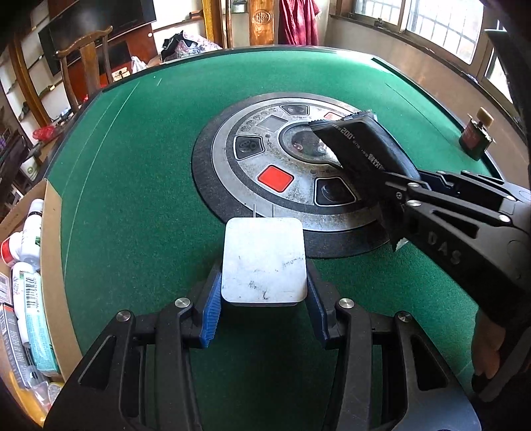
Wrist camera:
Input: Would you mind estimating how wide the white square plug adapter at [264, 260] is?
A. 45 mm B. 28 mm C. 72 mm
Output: A.
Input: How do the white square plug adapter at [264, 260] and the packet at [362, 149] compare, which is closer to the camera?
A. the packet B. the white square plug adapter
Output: B.
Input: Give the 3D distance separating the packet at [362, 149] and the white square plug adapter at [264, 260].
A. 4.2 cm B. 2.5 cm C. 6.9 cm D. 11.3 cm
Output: D.
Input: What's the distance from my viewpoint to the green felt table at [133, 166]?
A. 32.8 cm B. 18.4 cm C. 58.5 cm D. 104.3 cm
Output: B.
